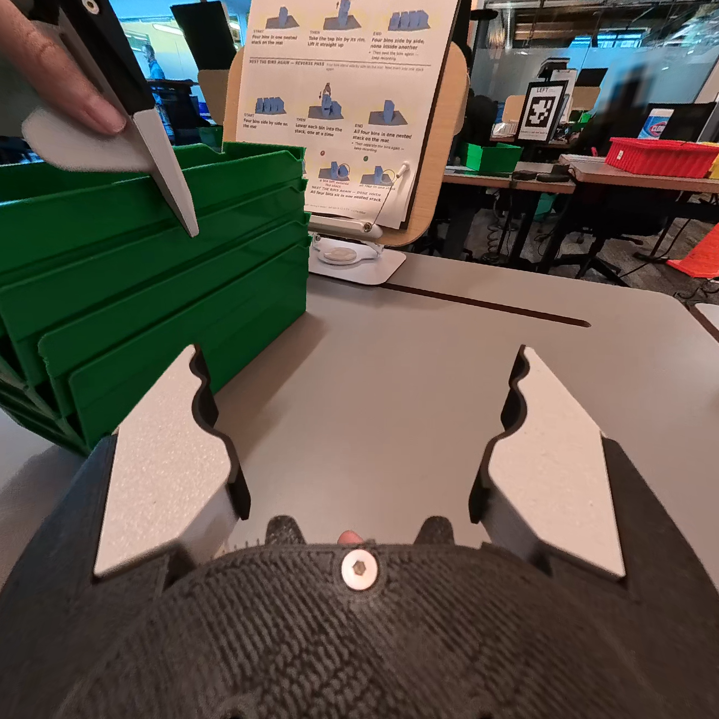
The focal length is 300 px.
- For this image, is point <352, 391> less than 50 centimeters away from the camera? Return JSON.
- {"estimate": true}
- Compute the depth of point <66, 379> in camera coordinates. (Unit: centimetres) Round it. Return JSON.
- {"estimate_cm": 17}
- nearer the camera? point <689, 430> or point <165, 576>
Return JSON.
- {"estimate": "point <165, 576>"}
